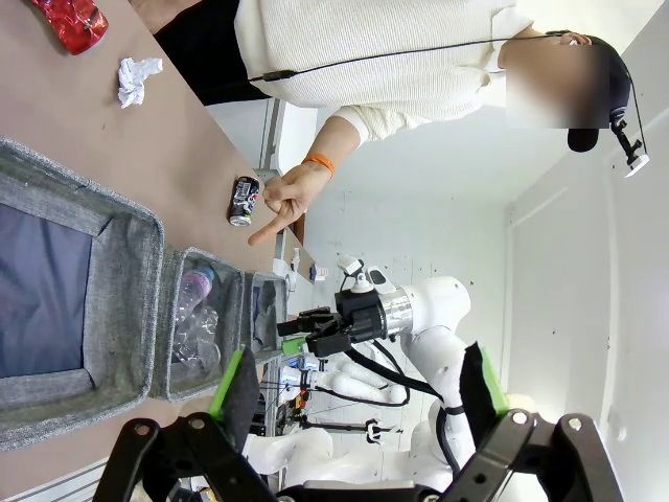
How far does the point at (238,178) sit from the point at (292,258) (meters)?
1.42
Which sits closer to the camera, the point at (238,178) or the point at (563,293), in this frame?
point at (238,178)
From this vantage point, how far off is the point at (168,273) (meters)?
0.47
Is the point at (348,73) less than 0.5 metres away from where the picture was taken?
No.
How far away does the point at (292,258) sit from the point where this was shot (meters)?
2.25
Can you estimate how far the point at (348,73) is from the point at (168,273) (meters)?
0.49
how about the point at (418,272), is it farther than 1.6 metres from the camera
Yes.
